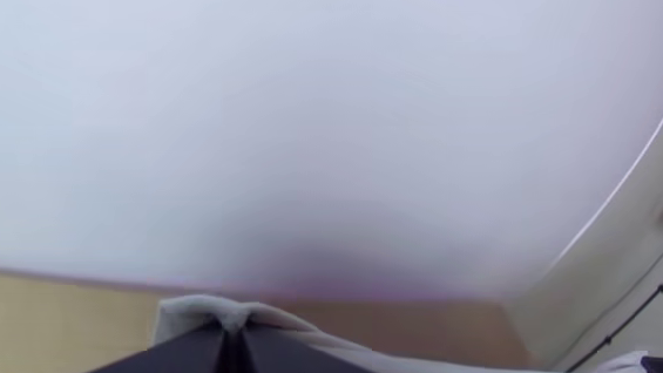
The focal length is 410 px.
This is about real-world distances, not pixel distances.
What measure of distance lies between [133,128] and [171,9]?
117 millimetres

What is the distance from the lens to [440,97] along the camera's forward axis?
441mm

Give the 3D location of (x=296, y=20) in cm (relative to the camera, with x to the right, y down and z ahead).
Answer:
(-2.4, -14.0, 32.2)

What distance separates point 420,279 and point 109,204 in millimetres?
540

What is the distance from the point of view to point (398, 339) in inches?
25.00

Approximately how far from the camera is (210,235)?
457 mm

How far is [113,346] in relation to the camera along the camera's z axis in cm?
37.5

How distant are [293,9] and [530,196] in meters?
0.564

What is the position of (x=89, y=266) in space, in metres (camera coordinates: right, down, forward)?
(-0.286, 0.095, 0.416)

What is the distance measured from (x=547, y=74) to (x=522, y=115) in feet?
0.231

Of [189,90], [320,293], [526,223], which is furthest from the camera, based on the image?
[526,223]

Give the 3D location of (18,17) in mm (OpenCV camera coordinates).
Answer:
(-223, -138, 218)

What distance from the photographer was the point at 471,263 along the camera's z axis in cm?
75.8

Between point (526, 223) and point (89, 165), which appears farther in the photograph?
point (526, 223)

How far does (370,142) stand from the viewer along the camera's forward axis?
453 mm

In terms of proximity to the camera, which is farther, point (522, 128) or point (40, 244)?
point (522, 128)

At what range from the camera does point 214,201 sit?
0.426 m

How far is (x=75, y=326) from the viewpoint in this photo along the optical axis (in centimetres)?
36.6

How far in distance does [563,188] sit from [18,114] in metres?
0.869

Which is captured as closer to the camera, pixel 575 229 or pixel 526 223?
pixel 526 223

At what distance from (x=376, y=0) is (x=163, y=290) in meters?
0.418

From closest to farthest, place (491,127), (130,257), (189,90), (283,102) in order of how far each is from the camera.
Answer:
(189,90)
(283,102)
(130,257)
(491,127)

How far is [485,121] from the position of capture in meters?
0.495
